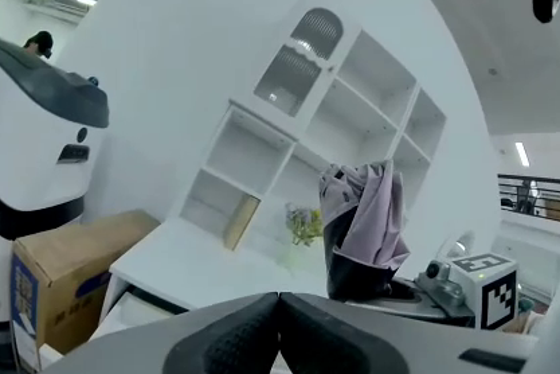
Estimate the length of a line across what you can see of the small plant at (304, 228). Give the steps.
Actual span ≈ 18.1 cm
Edges: (304, 207), (304, 244)
Apparent span = 244 - 207 = 37 px
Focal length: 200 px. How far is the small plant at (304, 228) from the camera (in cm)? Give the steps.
Distance = focal length · actual span / apparent span = 200 · 18.1 / 37 = 97.8 cm
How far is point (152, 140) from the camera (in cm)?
91.2
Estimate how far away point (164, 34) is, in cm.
82.9
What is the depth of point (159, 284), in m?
0.404
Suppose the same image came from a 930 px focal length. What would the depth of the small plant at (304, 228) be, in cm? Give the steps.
Distance = focal length · actual span / apparent span = 930 · 18.1 / 37 = 454.9 cm
